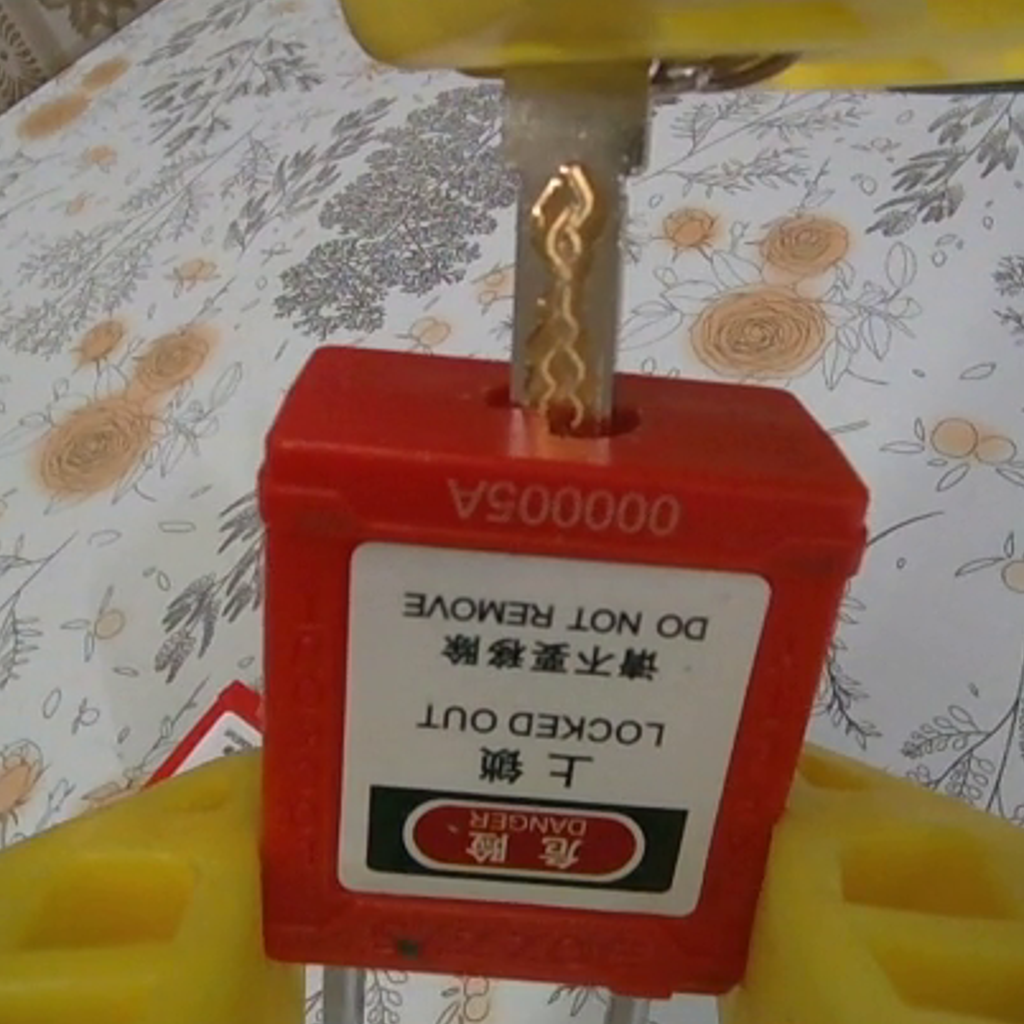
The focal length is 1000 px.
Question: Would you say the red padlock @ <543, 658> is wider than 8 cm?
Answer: no

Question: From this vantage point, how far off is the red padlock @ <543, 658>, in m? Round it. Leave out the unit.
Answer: 0.06

